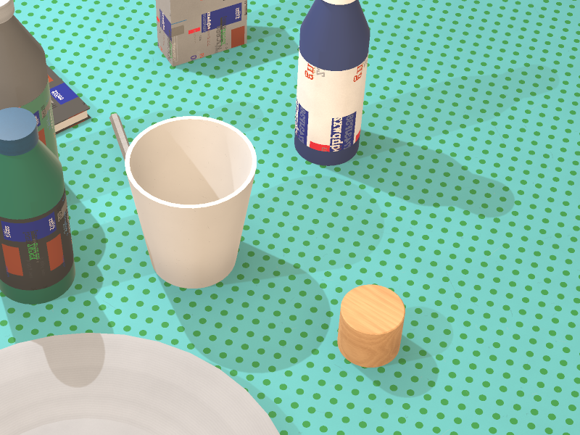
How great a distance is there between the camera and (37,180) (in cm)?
82.0

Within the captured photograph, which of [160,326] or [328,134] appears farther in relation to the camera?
[328,134]

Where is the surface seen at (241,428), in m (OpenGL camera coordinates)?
(-0.030, -0.130, -0.811)

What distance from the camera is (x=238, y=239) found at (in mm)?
896

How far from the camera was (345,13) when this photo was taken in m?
0.903

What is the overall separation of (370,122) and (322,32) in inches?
5.38

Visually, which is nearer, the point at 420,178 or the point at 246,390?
the point at 246,390

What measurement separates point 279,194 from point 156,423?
222 mm

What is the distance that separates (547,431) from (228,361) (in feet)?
0.691

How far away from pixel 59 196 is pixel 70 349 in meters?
0.099

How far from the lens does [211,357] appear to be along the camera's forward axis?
0.867 meters

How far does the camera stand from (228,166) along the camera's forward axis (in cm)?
90.0

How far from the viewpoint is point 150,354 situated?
0.845 meters

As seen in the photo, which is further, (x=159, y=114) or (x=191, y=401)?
(x=159, y=114)

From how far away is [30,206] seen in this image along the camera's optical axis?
32.48 inches

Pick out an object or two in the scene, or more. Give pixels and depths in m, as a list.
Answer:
- cup (192, 177): 0.917 m

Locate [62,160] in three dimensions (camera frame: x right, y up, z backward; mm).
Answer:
(-171, 43, -988)

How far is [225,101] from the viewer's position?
3.411ft
